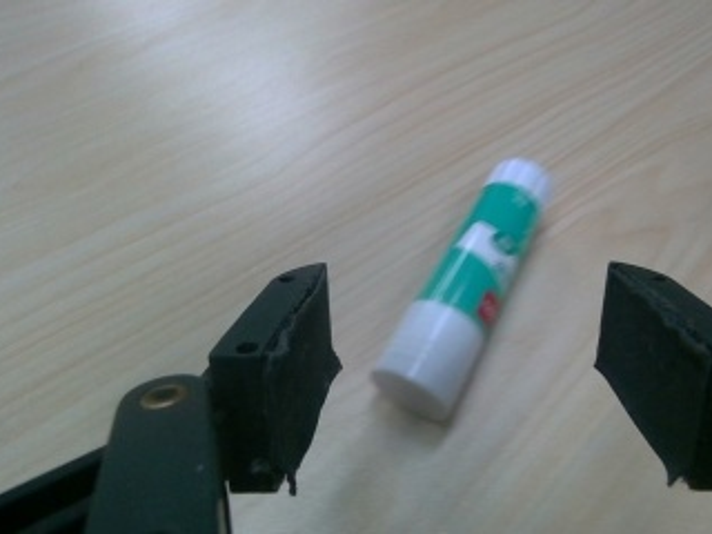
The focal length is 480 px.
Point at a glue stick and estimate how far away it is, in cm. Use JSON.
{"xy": [421, 372], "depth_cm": 13.3}
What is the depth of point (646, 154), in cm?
22.4
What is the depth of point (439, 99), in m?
0.241
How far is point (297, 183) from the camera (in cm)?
20.5
